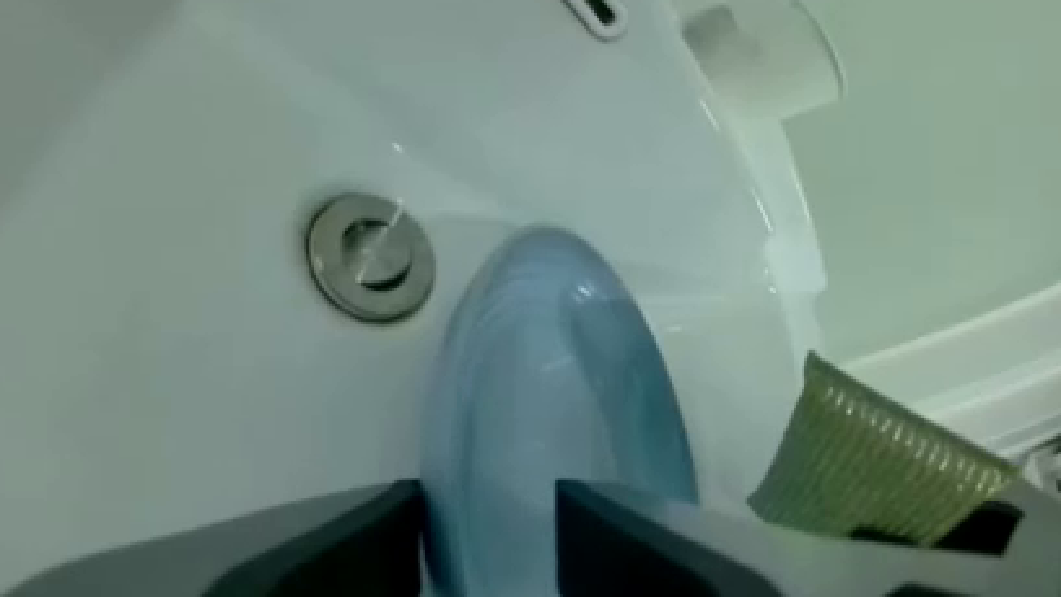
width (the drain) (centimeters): 6.3
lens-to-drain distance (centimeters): 17.2
